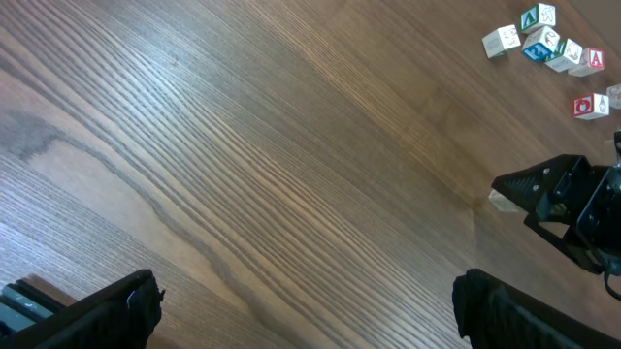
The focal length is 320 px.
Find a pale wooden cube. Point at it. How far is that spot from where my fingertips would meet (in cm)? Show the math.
Where the fingertips would meet: at (308, 286), depth ≈ 9.5 cm
Pale wooden cube: at (564, 59), depth ≈ 45.7 cm
Ahead = object depth - fingertip depth = 45.7 - 9.5 = 36.2 cm
Right of the fingertips ≈ 37.2 cm
Down from the fingertips ≈ -20.4 cm
Distance = √(ahead² + right² + down²) = √(36.2² + 37.2² + (-20.4)²) = 55.8 cm
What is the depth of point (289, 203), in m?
0.36
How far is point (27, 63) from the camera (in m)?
0.30
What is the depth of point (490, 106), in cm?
44.5
